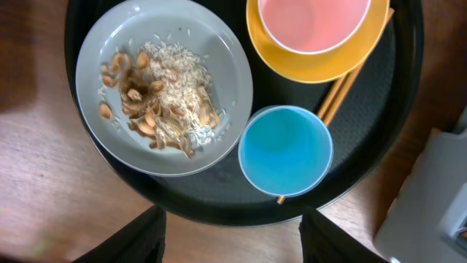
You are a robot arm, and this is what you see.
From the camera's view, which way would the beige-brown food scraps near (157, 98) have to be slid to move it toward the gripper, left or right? Right
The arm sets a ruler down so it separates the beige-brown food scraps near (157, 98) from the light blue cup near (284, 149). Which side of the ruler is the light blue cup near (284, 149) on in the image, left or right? Right
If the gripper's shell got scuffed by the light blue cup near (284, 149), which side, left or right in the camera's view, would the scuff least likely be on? Left
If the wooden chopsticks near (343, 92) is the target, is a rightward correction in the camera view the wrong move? No
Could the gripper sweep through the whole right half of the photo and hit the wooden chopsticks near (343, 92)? Yes
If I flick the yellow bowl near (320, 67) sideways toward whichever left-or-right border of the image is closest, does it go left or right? Right
